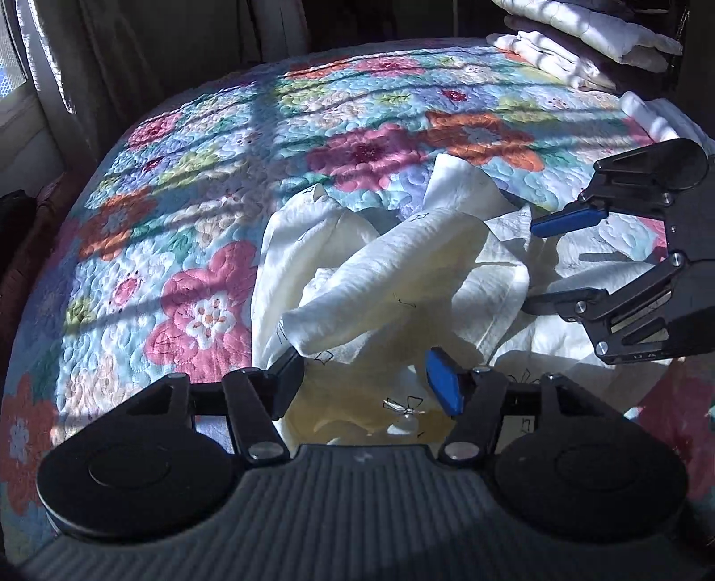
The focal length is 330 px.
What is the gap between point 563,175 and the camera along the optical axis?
0.360 metres

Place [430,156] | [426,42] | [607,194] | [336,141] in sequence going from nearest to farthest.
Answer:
[607,194] → [430,156] → [336,141] → [426,42]

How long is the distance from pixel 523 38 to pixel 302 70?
1.938 ft

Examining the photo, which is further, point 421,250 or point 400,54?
point 400,54

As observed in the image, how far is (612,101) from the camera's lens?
50.4cm

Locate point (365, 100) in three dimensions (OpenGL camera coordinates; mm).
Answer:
(7, 308, -527)

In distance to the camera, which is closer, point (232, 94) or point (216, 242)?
point (216, 242)

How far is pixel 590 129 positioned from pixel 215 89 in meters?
0.857

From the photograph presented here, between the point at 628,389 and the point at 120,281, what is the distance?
0.537 meters

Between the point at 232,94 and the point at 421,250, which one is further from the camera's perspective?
the point at 232,94

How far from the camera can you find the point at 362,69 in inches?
25.00

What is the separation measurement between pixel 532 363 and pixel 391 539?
0.181m

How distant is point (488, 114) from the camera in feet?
1.541

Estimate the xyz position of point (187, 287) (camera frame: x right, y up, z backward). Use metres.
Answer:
(-0.182, -0.011, -0.317)

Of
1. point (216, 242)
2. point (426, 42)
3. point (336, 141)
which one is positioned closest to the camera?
point (216, 242)

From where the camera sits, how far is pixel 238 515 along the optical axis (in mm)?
42

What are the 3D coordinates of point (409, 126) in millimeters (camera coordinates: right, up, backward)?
(70, 221, -454)

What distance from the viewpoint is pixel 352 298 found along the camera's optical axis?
0.523ft

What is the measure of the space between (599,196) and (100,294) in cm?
51.8

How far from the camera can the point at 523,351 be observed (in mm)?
190

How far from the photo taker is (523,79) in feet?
1.882

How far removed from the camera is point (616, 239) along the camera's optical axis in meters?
0.294

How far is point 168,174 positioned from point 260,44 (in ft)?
2.833
